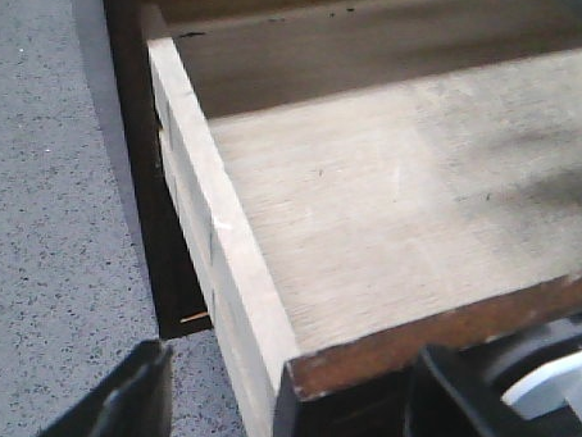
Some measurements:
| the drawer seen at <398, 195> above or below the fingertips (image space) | Above |
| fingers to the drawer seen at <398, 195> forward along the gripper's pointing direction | 147 millimeters |
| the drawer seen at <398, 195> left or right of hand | Right |
